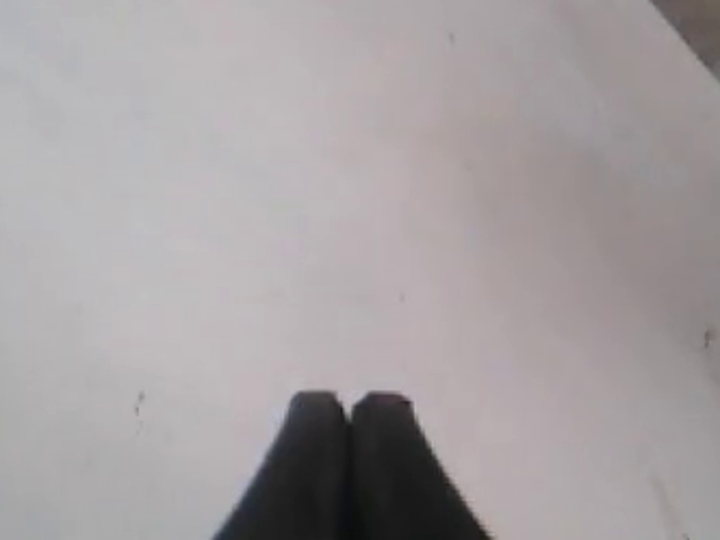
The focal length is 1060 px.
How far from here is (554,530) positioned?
12.44 inches

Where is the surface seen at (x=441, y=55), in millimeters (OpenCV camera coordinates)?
(31, -81, 400)

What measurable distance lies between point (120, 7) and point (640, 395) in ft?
0.714

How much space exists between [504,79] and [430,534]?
35.4 cm

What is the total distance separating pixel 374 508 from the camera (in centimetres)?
9.1

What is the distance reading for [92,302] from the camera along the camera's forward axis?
247 millimetres

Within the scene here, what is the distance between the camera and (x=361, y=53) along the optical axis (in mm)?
364

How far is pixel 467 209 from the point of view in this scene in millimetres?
364

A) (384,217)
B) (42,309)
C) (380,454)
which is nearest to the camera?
(380,454)

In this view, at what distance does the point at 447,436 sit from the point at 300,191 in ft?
0.268

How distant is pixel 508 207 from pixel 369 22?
0.083 meters

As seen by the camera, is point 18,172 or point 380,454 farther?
point 18,172

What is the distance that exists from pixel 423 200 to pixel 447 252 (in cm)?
1.9

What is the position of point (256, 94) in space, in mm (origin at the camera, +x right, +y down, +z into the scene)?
(-31, -53, 320)

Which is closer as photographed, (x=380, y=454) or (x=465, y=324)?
(x=380, y=454)

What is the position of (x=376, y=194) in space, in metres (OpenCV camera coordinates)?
(0.005, -0.024, 0.335)

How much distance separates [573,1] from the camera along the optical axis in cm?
50.3

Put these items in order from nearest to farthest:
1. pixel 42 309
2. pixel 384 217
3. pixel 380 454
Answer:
1. pixel 380 454
2. pixel 42 309
3. pixel 384 217

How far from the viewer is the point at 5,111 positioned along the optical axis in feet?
0.843

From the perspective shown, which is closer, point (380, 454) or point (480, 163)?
point (380, 454)

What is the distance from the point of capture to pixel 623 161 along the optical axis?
456mm

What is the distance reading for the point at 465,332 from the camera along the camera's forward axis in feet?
1.091

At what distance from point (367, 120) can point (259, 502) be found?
0.267 meters
